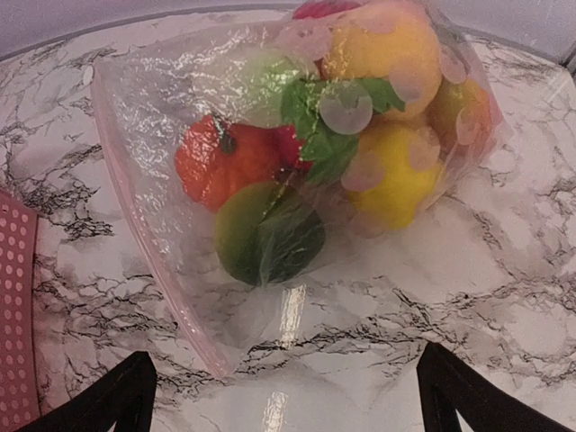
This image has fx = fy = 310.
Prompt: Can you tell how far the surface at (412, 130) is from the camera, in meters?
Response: That's 0.158 m.

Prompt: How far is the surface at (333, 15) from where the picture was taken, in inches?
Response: 6.2 in.

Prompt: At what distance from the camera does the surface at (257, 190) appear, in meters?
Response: 0.194 m.

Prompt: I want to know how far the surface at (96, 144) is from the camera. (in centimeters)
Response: It's 30.4 cm away.

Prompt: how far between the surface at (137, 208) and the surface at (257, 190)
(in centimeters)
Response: Approximately 8.3 cm.

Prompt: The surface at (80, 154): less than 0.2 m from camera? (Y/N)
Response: N.

